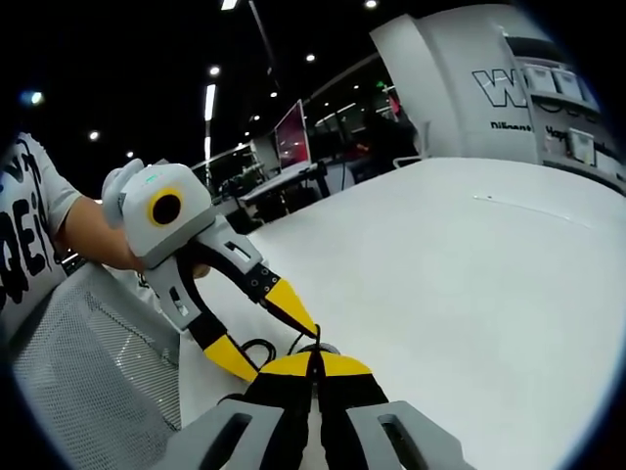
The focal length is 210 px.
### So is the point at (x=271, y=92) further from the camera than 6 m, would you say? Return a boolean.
False

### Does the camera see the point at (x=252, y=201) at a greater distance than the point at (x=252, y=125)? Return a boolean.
False

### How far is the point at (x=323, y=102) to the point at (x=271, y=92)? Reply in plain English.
Around 1.00 m, point to point.

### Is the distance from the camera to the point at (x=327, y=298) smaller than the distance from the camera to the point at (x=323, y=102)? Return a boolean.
True

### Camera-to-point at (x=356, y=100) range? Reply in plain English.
2.86 m, roughly.

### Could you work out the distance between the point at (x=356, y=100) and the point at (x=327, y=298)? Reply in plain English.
About 3.77 m apart.

